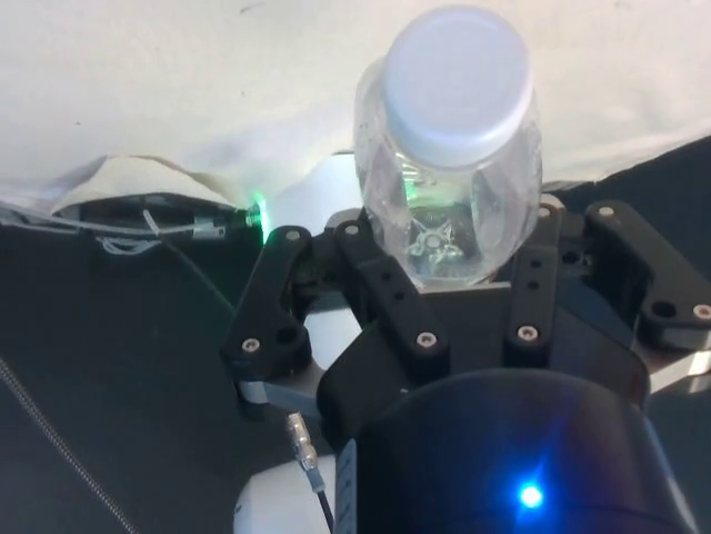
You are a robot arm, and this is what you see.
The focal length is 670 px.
Prompt: does pixel (154, 451) sit further than 60 cm away from the lens
(A) Yes
(B) No
Response: A

Prompt: If I'm looking through this camera, how far away is pixel (71, 184)?
(A) 39.2 cm
(B) 22.7 cm
(C) 117.0 cm
(D) 67.7 cm
Response: D

Prompt: Which one's further back, pixel (568, 42) or pixel (29, 502)?
(A) pixel (29, 502)
(B) pixel (568, 42)
Response: A

